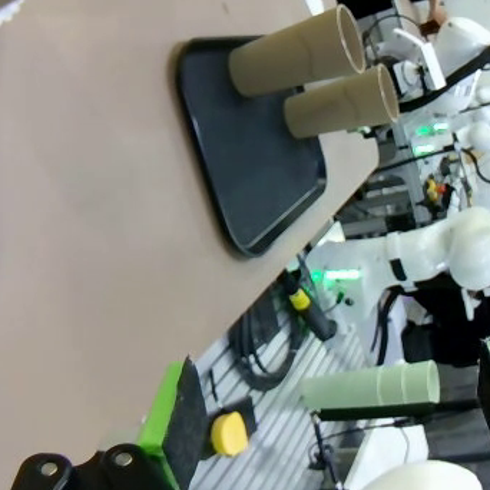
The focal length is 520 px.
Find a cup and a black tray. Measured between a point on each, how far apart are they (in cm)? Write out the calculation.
Cup: at (320, 47), depth ~ 59.4 cm
Black tray: at (262, 174), depth ~ 68.0 cm
Gap across the image ~ 16.3 cm
Depth gap = 68.0 - 59.4 = 8.6 cm
Straight-line distance = sqrt(gap across the image**2 + depth gap**2) = sqrt(16.3**2 + 8.6**2) = 18.4 cm
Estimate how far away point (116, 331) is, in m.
0.394
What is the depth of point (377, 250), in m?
1.106
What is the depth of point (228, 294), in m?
0.552
